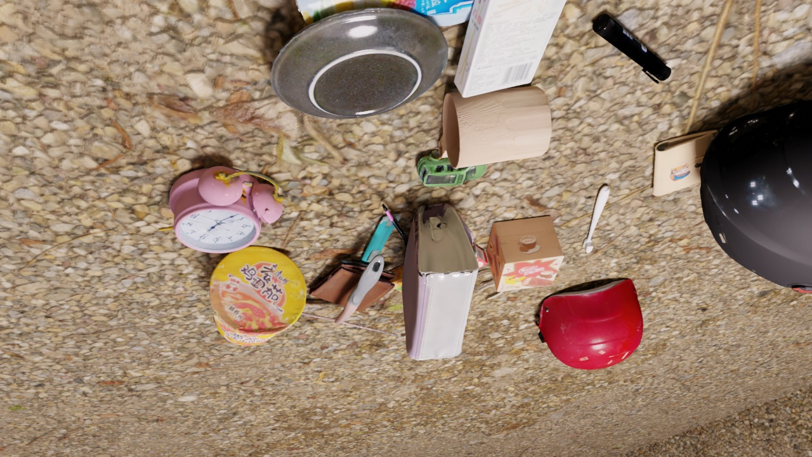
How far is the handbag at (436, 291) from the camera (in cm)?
85.1
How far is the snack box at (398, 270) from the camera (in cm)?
96.9
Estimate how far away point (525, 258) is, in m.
0.882
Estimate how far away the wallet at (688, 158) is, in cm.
82.3
